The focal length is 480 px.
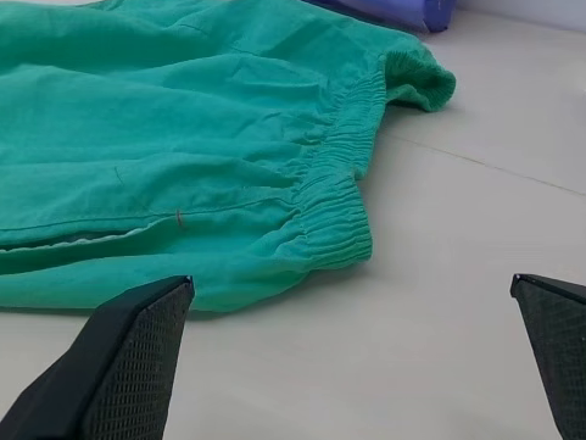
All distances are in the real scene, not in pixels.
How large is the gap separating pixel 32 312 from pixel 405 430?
143 mm

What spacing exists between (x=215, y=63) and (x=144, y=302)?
26.3 centimetres

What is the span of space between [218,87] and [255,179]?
116mm

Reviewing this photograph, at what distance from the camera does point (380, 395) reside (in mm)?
141

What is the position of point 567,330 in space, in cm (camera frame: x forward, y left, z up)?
(8.0, -4.8, -1.9)

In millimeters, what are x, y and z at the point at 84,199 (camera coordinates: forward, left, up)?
(195, 84, 8)

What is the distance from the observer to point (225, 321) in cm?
16.8

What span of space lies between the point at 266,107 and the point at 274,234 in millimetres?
125

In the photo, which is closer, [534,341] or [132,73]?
[534,341]

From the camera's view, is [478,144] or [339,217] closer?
[339,217]

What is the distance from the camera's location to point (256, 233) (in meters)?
0.20

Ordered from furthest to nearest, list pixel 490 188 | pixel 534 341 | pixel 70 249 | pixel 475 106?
pixel 475 106 → pixel 490 188 → pixel 70 249 → pixel 534 341

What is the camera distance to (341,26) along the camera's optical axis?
13.67 inches

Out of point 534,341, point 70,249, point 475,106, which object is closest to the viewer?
point 534,341

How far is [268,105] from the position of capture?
29.5cm

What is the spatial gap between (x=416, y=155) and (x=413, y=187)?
0.115 feet

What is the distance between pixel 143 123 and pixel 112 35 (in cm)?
10.6

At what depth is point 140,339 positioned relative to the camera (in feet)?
0.24

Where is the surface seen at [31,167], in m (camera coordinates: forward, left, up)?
(0.217, 0.117, 0.023)

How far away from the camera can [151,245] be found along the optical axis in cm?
19.4

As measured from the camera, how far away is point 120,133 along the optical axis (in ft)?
0.85

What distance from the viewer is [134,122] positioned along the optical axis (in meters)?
0.27
